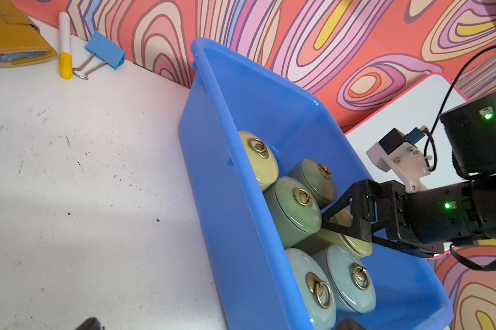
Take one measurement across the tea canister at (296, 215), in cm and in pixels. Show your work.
Actual span: about 7.8 cm
Edge pixels: (280, 177), (305, 237)
Span in pixels = sqrt((305 - 280)^2 + (237 - 177)^2) = 65 px
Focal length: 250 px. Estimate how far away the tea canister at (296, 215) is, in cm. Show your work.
Distance from the camera = focal length * actual span / span in pixels = 250 * 7.8 / 65 = 30.0 cm
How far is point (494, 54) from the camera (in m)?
0.616
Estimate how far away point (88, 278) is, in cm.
22.3
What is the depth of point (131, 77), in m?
0.411
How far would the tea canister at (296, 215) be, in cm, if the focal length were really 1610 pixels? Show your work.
Distance from the camera = focal length * actual span / span in pixels = 1610 * 7.8 / 65 = 193.2 cm
